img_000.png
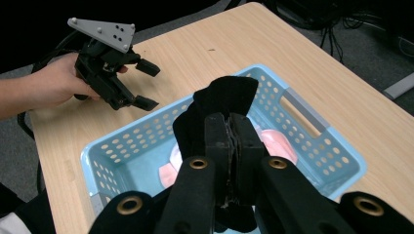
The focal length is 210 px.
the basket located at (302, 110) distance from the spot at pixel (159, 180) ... 235 mm
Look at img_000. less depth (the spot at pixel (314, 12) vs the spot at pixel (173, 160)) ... The spot at pixel (173, 160)
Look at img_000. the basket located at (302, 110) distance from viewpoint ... 304 mm
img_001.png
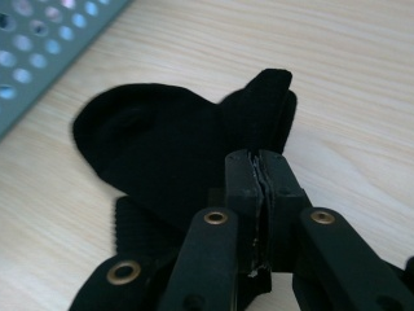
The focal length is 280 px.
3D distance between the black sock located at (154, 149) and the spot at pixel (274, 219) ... 116 mm
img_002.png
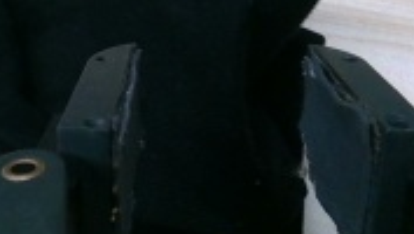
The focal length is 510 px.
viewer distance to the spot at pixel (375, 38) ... 189 mm
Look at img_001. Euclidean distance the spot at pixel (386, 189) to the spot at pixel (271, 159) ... 102 mm
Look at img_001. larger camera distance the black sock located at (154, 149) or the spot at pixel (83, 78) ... The spot at pixel (83, 78)
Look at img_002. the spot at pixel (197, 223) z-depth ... 151 mm
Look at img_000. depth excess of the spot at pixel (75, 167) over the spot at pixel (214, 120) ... 234 mm
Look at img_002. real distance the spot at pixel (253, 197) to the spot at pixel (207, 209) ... 14 mm
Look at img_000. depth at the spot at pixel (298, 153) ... 344 mm
